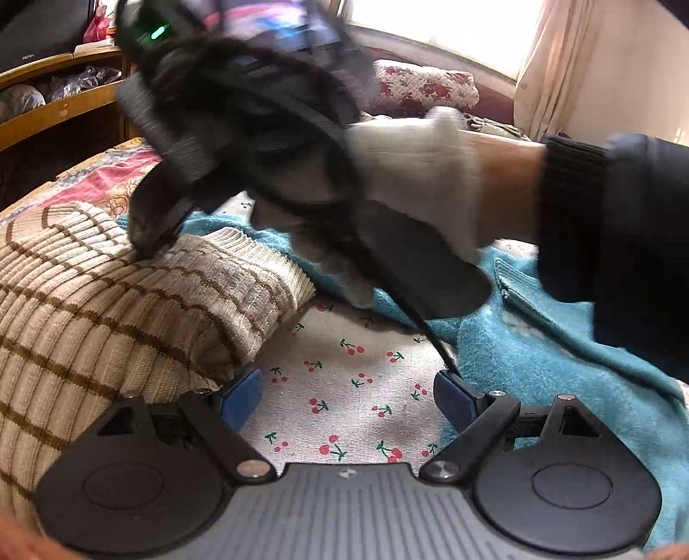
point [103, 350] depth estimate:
9.3 centimetres
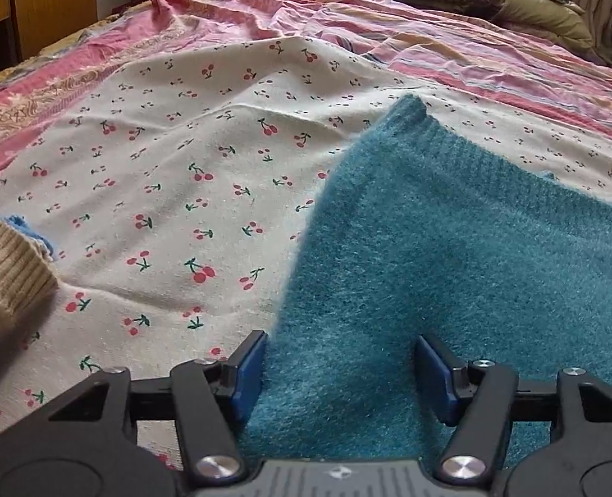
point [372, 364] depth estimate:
14.0 centimetres
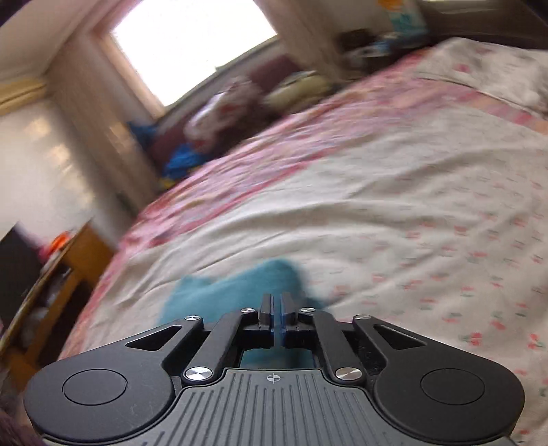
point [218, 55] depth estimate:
184.9 centimetres
